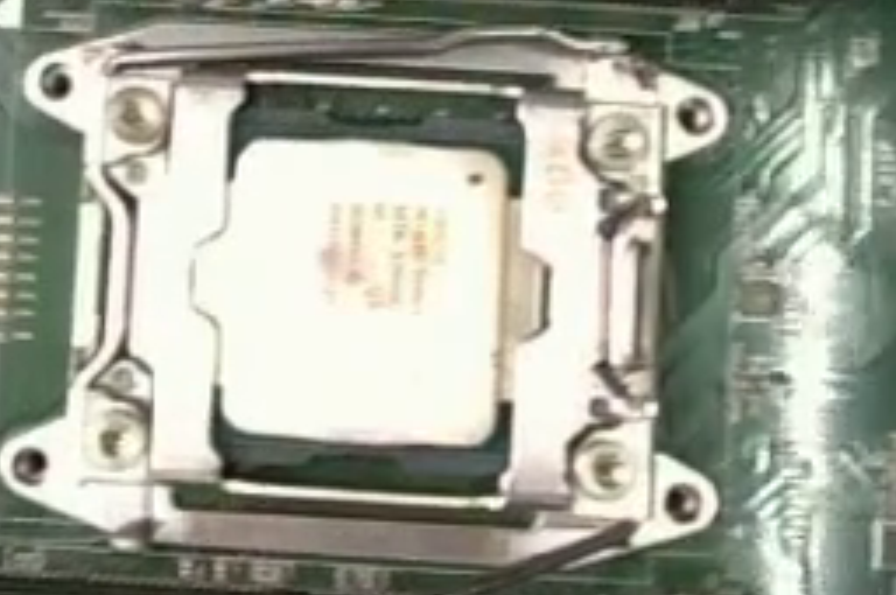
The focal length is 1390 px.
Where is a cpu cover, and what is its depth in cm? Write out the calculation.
Position in the image: (131, 306)
Endpoints: (353, 557), (367, 36)
Span in pixels = √((367 − 353)² + (557 − 36)²) = 521 px
Actual span ≈ 7.5 cm
Depth = focal length × actual span ÷ span in pixels = 1390 × 7.5 ÷ 521 = 20.0 cm
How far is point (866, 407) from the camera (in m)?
0.201
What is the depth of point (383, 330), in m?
0.195
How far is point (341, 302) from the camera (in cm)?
19.5
